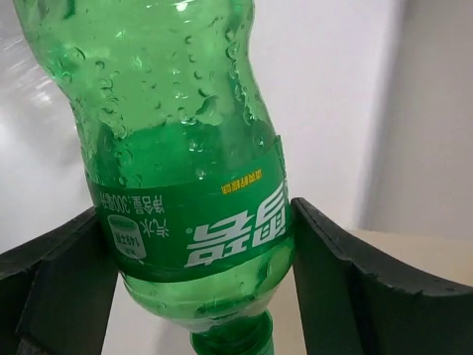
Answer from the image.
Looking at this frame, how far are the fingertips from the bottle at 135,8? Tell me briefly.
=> My estimate: 3 inches.
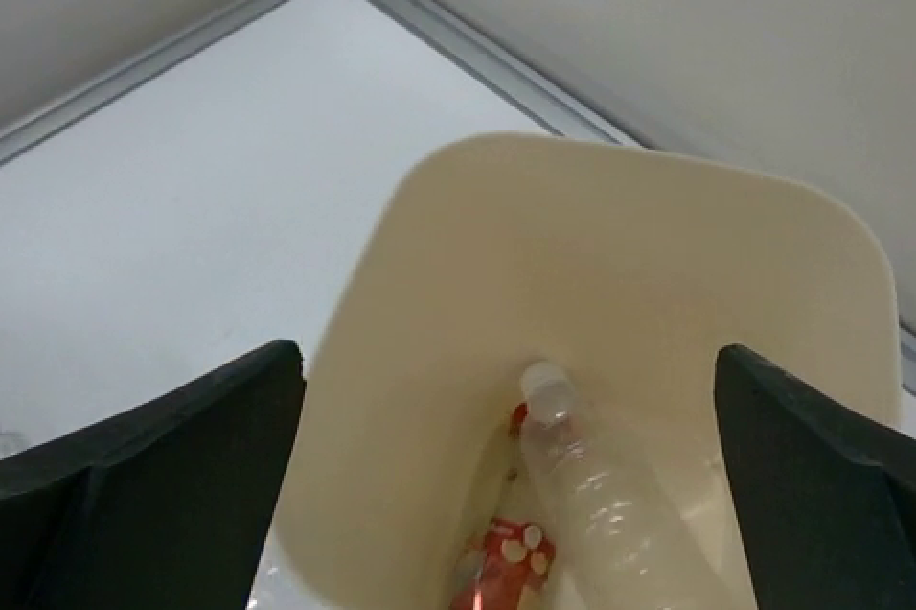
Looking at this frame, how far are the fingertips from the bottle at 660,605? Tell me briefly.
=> My estimate: 11 inches.
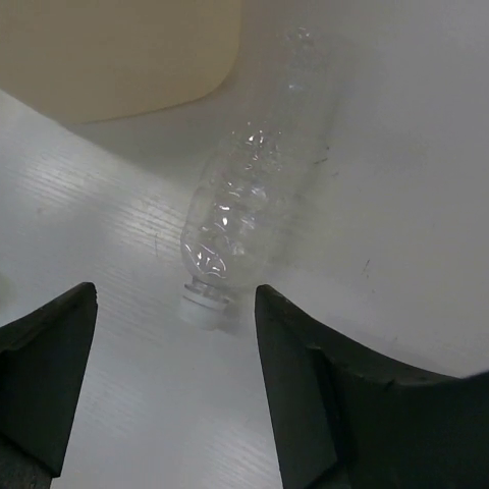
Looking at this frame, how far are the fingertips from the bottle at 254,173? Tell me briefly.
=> My estimate: 7 inches.
